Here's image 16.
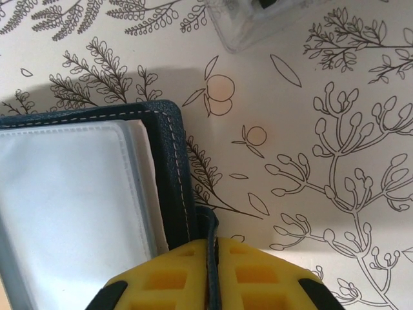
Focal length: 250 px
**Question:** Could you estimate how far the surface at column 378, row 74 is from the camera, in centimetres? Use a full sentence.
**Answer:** The surface at column 378, row 74 sits 7.9 cm from the camera.

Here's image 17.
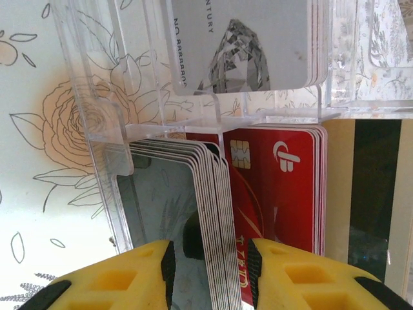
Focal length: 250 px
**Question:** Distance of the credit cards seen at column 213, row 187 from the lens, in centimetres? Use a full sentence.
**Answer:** Along the camera's viewing axis, the credit cards seen at column 213, row 187 is 8.2 cm out.

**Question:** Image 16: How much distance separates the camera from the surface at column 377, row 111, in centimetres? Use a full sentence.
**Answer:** Seen from the camera, the surface at column 377, row 111 lies at a depth of 8.2 cm.

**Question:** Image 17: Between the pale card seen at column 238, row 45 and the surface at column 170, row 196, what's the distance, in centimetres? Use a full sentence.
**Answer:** The Euclidean distance from the pale card seen at column 238, row 45 to the surface at column 170, row 196 measures 5.5 cm.

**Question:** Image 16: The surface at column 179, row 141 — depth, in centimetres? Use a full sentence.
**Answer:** Measured from the camera, the surface at column 179, row 141 is 8.2 cm away.

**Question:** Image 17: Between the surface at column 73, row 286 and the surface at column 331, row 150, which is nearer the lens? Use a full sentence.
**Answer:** When the surface at column 331, row 150 and the surface at column 73, row 286 are compared by distance to the camera, the closer is the surface at column 73, row 286.

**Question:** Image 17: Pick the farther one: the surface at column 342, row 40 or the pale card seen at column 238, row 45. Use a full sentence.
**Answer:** Seen from the camera, of the surface at column 342, row 40 and the pale card seen at column 238, row 45 the further one is the surface at column 342, row 40.

